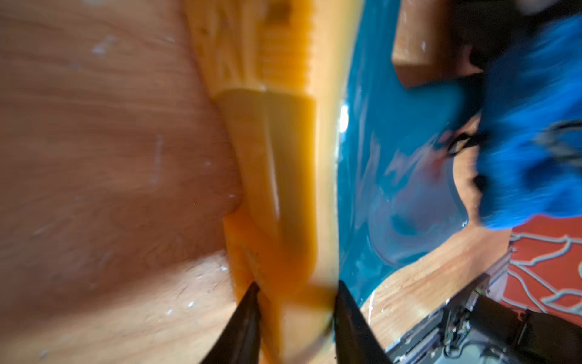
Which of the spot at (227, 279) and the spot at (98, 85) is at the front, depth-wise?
The spot at (98, 85), I think.
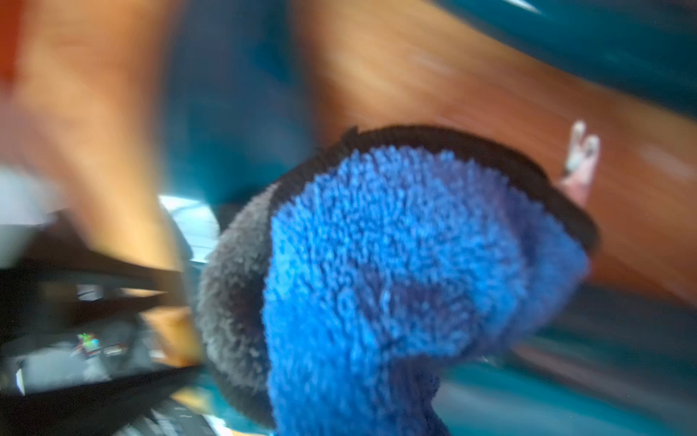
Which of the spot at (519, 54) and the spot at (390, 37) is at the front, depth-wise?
The spot at (519, 54), I think.
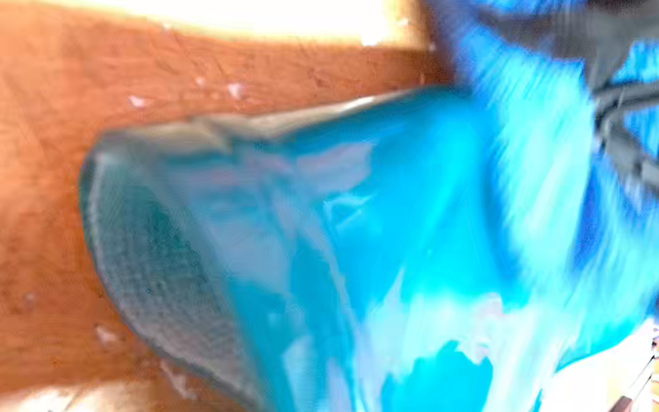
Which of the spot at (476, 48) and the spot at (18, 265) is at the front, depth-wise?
The spot at (18, 265), I think.
